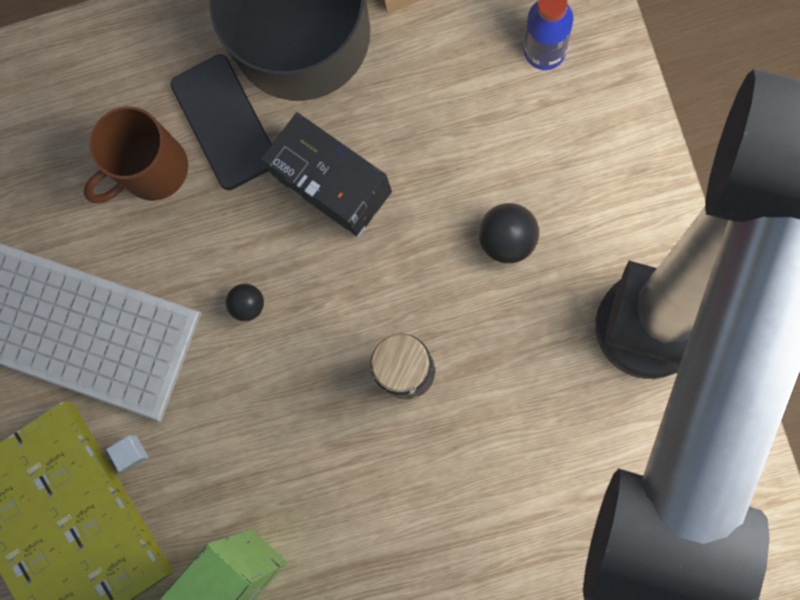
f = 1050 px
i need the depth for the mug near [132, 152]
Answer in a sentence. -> From the viewpoint of this photo, the mug near [132, 152] is 122.3 cm away.
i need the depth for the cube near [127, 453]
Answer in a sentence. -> From the viewpoint of this photo, the cube near [127, 453] is 114.7 cm away.
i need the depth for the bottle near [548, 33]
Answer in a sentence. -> From the viewpoint of this photo, the bottle near [548, 33] is 110.8 cm away.
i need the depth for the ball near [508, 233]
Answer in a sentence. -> From the viewpoint of this photo, the ball near [508, 233] is 111.3 cm away.
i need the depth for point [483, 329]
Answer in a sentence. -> From the viewpoint of this photo, point [483, 329] is 116.7 cm away.
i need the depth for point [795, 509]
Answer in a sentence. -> From the viewpoint of this photo, point [795, 509] is 111.4 cm away.
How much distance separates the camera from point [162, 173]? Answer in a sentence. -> From the lens, point [162, 173] is about 115.1 cm away.
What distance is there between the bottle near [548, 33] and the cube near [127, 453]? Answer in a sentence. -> The cube near [127, 453] lies at a distance from the bottle near [548, 33] of about 64.1 cm.
